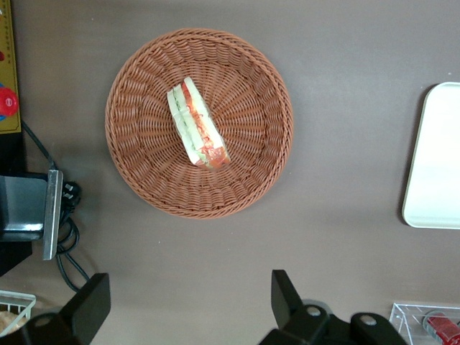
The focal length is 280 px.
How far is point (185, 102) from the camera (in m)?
0.41
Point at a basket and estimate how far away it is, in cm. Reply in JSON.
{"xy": [248, 172], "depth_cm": 49.3}
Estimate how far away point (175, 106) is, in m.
0.42
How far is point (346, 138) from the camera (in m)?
0.50
